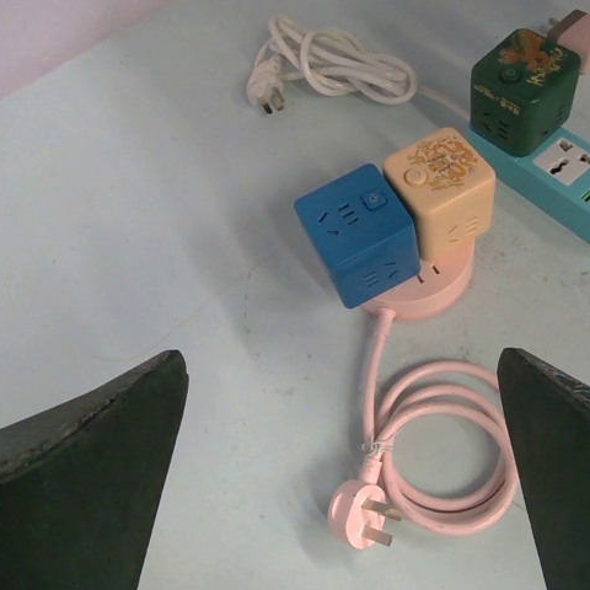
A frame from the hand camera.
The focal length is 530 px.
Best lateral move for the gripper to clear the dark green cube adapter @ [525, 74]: left.
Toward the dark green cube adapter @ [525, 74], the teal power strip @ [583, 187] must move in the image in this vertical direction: up.
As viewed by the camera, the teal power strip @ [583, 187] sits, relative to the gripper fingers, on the right.
